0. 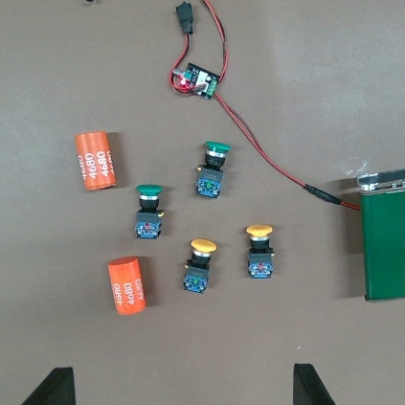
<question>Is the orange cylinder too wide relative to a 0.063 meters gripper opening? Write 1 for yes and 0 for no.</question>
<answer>0</answer>
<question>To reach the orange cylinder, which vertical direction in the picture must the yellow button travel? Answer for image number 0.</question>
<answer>up</answer>
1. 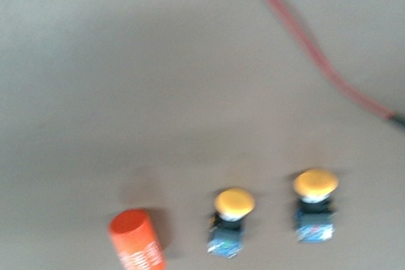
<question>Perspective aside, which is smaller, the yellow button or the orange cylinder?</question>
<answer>yellow button</answer>
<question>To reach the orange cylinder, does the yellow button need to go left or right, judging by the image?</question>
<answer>left</answer>
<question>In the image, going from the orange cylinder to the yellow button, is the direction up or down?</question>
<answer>up</answer>
